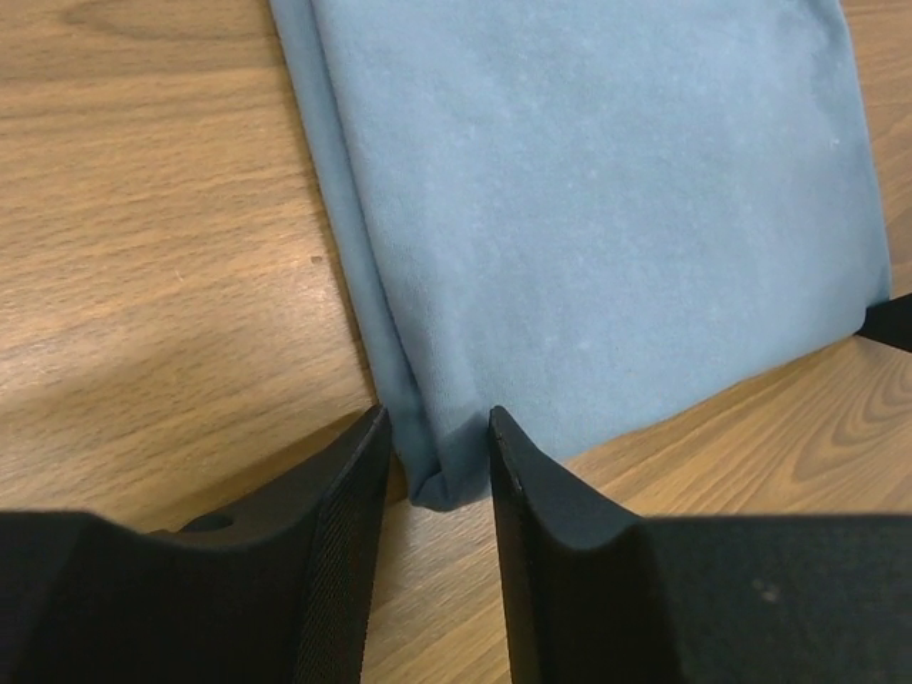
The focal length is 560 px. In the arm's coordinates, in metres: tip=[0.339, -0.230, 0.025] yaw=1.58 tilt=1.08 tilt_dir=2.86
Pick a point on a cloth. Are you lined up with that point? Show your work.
Cloth: at (603, 207)
Where the gripper would land if it went straight down: (427, 419)
Gap right in the image ≈ 0.068 m
Gap up in the image ≈ 0.074 m
Image right, in the arm's axes = (cos(yaw), sin(yaw)) = (cos(1.58), sin(1.58)) = (-0.009, 1.000)
Image up, in the arm's axes = (-sin(yaw), cos(yaw)) = (-1.000, -0.009)
Move = gap right × image right + gap up × image up = 0.068 × (-0.009, 1.000) + 0.074 × (-1.000, -0.009) = (-0.075, 0.067) m
New position = tip + move = (0.339, -0.230) + (-0.075, 0.067) = (0.264, -0.163) m
Length of the move = √((-0.075)² + 0.067²) = 0.101 m
Lined up (within 0.02 m)? 0.101 ≥ 0.02, so no
